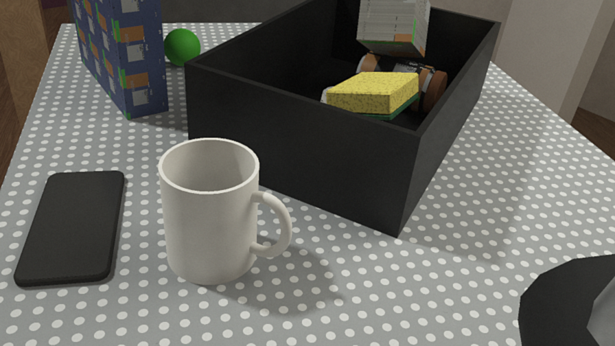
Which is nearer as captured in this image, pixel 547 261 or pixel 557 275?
pixel 557 275

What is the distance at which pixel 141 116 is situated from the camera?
69.1 centimetres

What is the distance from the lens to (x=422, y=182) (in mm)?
568

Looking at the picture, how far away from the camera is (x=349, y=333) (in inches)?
17.12

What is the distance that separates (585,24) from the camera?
1.878 metres

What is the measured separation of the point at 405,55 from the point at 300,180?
0.300m

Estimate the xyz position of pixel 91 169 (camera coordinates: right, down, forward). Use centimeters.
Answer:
(-24.1, -0.4, 59.1)

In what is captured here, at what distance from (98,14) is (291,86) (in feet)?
0.920

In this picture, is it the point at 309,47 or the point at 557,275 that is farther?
the point at 309,47

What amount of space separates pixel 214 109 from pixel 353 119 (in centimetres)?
16.2

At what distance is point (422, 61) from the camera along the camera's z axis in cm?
82.6

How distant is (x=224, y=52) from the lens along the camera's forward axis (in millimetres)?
605

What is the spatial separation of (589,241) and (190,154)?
0.419 metres

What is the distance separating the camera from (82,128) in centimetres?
65.8

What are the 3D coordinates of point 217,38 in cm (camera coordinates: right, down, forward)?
(-15.9, -23.6, 93.3)

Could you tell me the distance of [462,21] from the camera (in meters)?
0.768

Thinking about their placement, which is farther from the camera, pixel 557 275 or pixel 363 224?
pixel 363 224
